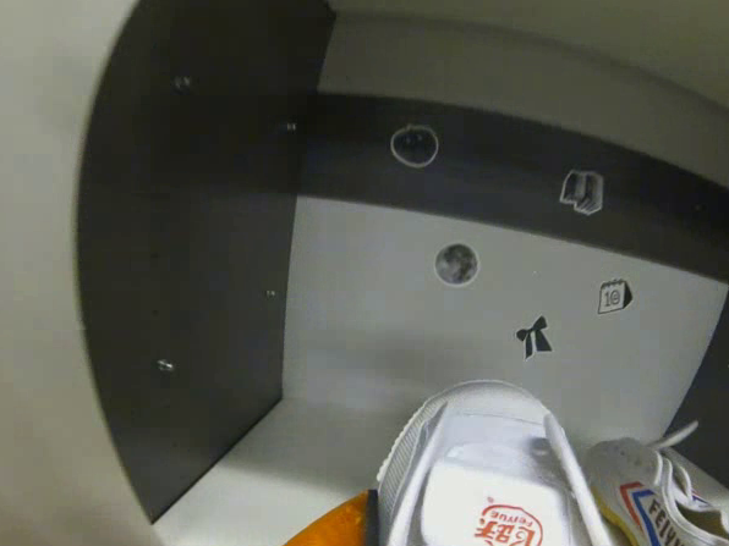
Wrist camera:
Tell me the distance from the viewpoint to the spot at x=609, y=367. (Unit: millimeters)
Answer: 329 mm
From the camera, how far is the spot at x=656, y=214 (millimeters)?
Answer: 283 mm
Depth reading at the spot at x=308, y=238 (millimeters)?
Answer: 338 mm
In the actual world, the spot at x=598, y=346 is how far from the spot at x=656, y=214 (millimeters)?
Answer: 158 mm
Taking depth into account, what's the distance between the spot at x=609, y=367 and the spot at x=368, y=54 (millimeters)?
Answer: 402 mm
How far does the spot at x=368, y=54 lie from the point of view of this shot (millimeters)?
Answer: 282 mm
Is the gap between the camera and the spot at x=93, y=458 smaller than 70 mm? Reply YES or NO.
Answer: NO
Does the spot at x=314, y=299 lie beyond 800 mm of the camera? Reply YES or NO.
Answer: NO
